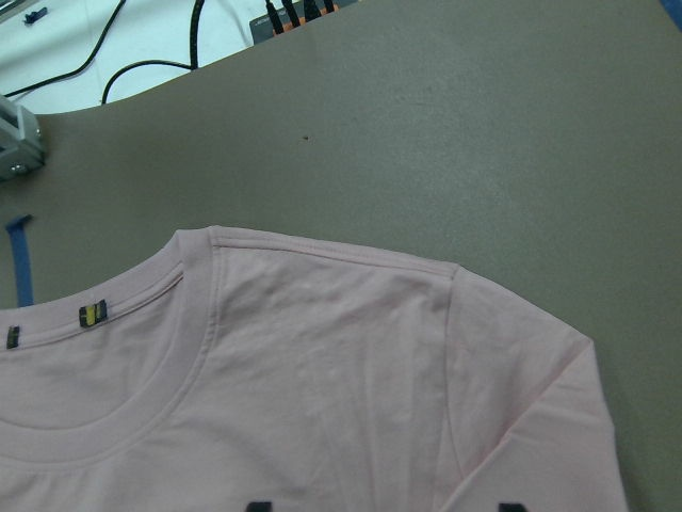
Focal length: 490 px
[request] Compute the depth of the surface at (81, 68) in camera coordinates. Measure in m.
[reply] Approximately 0.480m.
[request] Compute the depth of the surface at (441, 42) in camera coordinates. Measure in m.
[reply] Approximately 0.291m.
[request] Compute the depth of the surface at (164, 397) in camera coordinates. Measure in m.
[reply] Approximately 0.254m.
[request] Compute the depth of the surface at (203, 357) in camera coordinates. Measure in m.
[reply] Approximately 0.257m.
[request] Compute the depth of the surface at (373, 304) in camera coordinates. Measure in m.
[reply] Approximately 0.250m.
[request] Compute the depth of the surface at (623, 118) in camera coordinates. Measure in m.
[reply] Approximately 0.257m.
